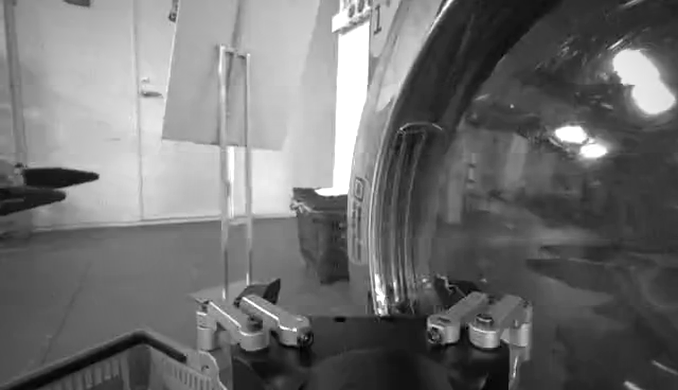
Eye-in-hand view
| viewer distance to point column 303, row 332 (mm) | 128 |
